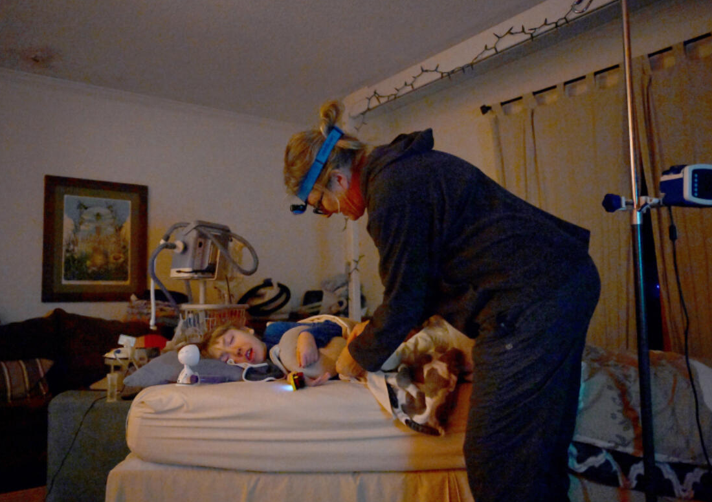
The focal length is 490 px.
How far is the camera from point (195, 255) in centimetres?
230

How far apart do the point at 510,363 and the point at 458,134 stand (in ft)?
8.95

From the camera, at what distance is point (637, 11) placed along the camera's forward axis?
2573 millimetres

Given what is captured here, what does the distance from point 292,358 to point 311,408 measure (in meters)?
0.35

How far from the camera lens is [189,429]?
4.83 feet

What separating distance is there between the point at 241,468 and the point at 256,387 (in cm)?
24

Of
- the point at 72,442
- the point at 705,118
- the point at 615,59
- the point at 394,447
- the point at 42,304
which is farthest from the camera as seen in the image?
the point at 42,304

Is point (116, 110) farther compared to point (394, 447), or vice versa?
point (116, 110)

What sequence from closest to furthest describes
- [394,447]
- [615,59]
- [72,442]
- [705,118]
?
[394,447] < [72,442] < [705,118] < [615,59]

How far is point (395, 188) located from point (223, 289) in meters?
1.97

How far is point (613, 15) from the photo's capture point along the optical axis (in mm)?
2564

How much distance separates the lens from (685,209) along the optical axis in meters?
2.25

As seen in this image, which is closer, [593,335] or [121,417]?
[121,417]

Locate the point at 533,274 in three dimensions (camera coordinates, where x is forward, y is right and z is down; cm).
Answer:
(106, 39, 5)

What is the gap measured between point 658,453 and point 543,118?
83.3 inches

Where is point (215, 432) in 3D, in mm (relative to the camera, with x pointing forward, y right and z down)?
(1459, -422, 547)

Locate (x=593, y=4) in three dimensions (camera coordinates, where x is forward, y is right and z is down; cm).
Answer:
(238, 115, -120)

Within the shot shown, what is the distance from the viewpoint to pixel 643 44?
2569 mm

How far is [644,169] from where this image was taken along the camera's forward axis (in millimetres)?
2416

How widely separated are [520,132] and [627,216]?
2.72ft

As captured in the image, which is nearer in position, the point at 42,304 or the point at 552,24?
the point at 552,24

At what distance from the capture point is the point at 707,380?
1.29 meters

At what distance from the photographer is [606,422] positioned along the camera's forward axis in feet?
4.29
